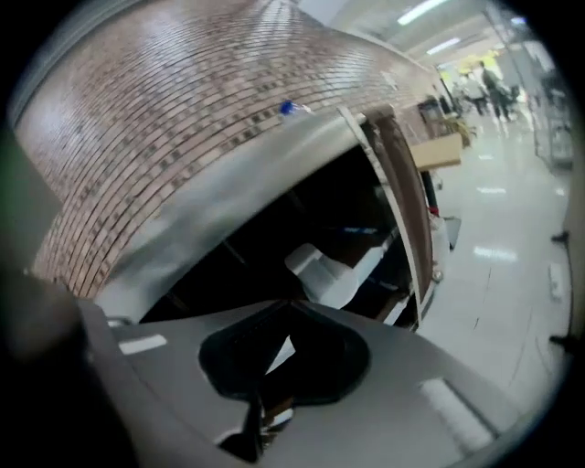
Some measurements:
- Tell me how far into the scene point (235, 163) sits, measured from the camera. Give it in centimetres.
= 14.9
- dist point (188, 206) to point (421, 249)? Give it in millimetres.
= 690
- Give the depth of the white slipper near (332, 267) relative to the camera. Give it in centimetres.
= 32.2
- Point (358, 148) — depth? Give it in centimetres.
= 23.1
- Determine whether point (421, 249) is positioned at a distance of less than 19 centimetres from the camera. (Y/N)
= N
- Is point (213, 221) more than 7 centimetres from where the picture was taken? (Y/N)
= Y
